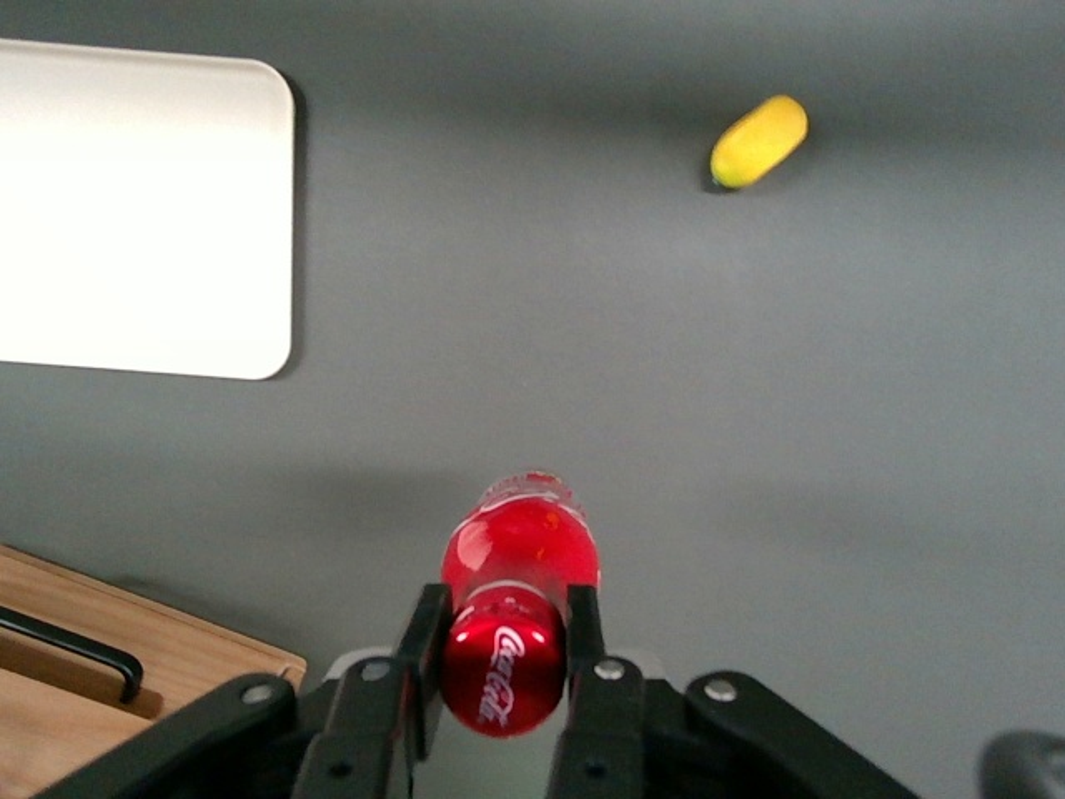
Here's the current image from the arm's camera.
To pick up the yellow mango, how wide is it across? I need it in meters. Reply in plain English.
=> Close to 0.046 m.
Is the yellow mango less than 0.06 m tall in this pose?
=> Yes
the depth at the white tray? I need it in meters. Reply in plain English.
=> 0.551 m, roughly.
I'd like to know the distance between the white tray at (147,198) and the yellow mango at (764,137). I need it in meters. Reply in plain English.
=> Close to 0.520 m.
